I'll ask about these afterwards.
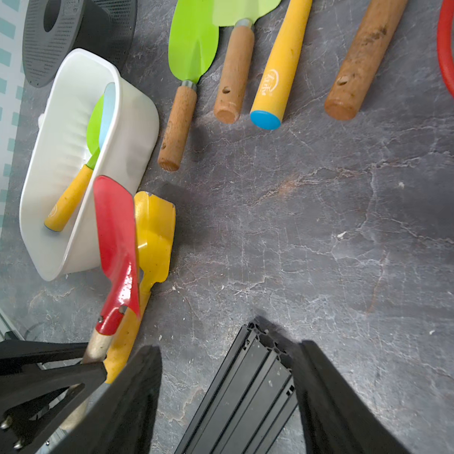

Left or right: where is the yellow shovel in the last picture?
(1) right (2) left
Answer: 2
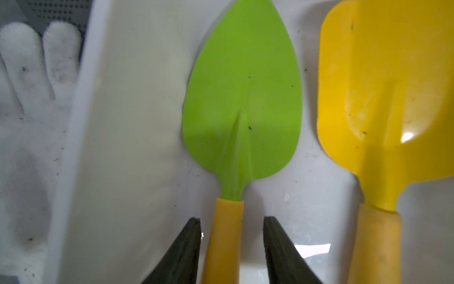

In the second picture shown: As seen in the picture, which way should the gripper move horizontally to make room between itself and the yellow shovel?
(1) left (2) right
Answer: 1
